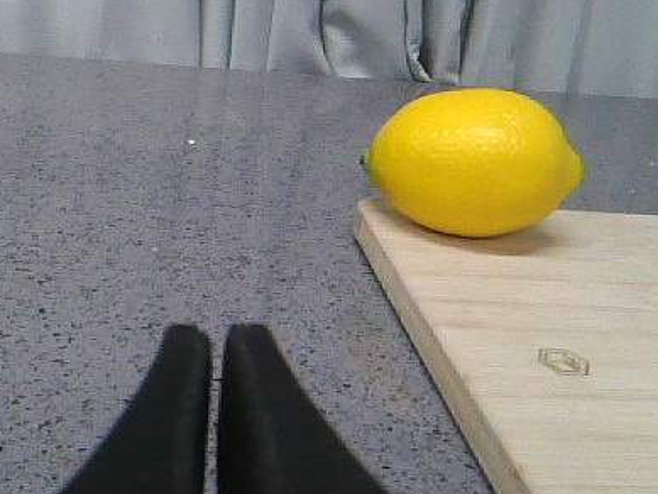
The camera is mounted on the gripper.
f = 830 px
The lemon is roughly 72mm across.
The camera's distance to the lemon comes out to 345mm.
